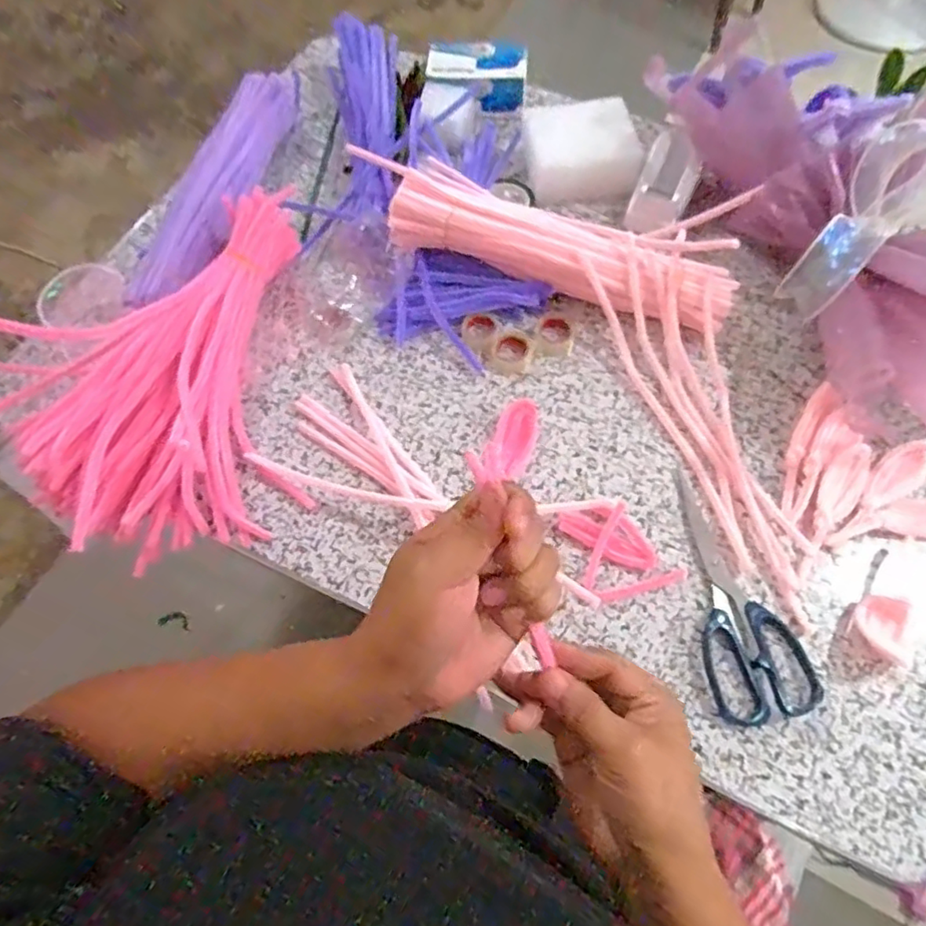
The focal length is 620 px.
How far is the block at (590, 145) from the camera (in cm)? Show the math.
Edge pixels: (523, 151), (644, 152)
True size across the line of sight: about 11.7 cm
Size in pixels = sqrt((644 - 523)^2 + (152 - 151)^2) = 121 px
Depth = focal length * true size / size in pixels = 620 * 11.7 / 121 = 60.0 cm
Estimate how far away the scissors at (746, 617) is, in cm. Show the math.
Edge pixels: (677, 469), (800, 716)
True size across the line of sight: about 20.0 cm
Size in pixels = sqrt((800 - 677)^2 + (716 - 469)^2) = 276 px
Depth = focal length * true size / size in pixels = 620 * 20.0 / 276 = 44.9 cm
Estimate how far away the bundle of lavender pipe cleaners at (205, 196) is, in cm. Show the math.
Edge pixels: (281, 73), (149, 303)
True size across the line of sight: about 25.4 cm
Size in pixels = sqrt((281 - 149)^2 + (303 - 73)^2) = 265 px
Depth = focal length * true size / size in pixels = 620 * 25.4 / 265 = 59.4 cm
